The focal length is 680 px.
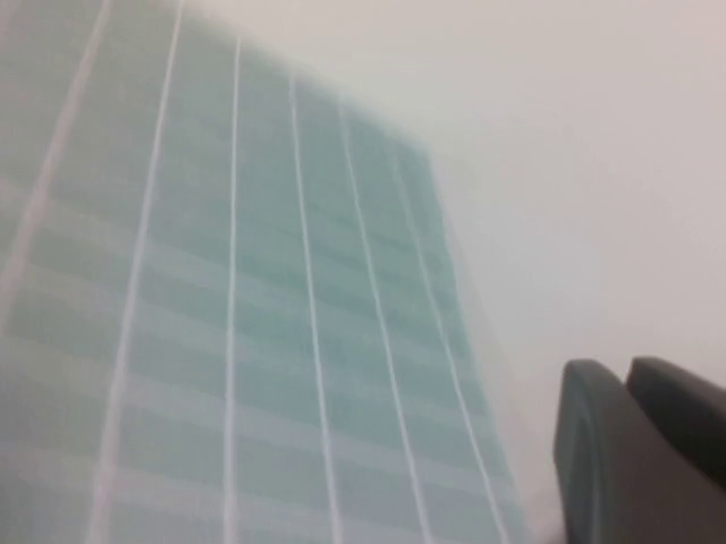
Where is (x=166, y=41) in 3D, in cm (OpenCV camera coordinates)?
(-13.4, -17.1, 49.4)

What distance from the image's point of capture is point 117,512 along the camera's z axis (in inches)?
9.57

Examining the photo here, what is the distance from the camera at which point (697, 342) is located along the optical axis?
58.9 centimetres

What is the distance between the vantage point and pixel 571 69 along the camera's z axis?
56.2cm

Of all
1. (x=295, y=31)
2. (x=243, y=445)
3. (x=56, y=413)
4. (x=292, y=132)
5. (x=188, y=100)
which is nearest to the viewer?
(x=56, y=413)

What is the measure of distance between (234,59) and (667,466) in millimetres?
515

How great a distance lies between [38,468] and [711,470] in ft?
0.728

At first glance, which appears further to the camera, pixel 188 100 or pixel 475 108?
pixel 475 108

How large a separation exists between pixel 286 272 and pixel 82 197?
11.6 cm

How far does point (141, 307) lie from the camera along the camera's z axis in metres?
0.312

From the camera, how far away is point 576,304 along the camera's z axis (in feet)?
1.993

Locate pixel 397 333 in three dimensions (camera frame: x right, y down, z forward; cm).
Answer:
(2.7, 3.3, 41.6)

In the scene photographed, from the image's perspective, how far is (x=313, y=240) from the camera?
433 mm

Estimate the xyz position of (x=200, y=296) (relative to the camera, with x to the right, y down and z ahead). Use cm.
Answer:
(-7.6, 0.8, 34.0)

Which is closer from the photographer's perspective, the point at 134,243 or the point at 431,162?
the point at 134,243

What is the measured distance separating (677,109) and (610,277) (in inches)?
5.71

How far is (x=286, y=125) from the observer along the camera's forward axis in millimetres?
519

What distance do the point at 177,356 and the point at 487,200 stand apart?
0.388m

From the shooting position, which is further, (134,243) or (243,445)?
(134,243)

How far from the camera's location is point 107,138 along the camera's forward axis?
0.381 m

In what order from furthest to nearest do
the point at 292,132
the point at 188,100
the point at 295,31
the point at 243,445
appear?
the point at 295,31 > the point at 292,132 > the point at 188,100 > the point at 243,445

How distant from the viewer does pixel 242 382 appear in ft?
1.039

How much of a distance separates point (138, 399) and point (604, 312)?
44.7 cm
